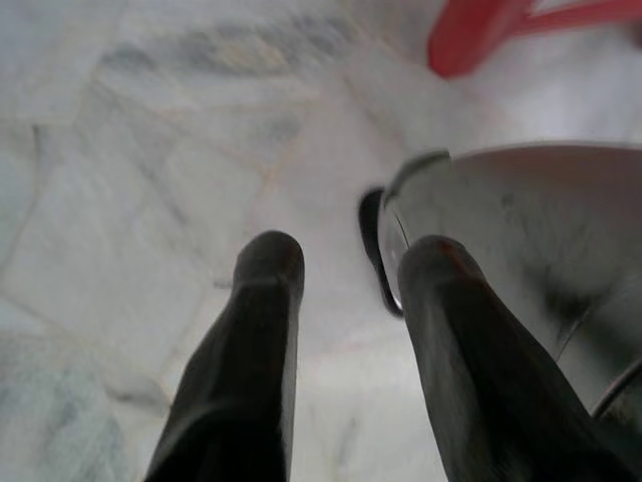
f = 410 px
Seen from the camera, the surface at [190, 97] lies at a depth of 0.60 m.
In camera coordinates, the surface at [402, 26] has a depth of 0.56 m.
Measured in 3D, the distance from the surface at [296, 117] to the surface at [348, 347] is 0.35 m.
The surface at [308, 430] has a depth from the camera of 0.64 m.
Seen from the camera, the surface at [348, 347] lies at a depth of 0.62 m.
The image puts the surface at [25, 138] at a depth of 0.63 m.
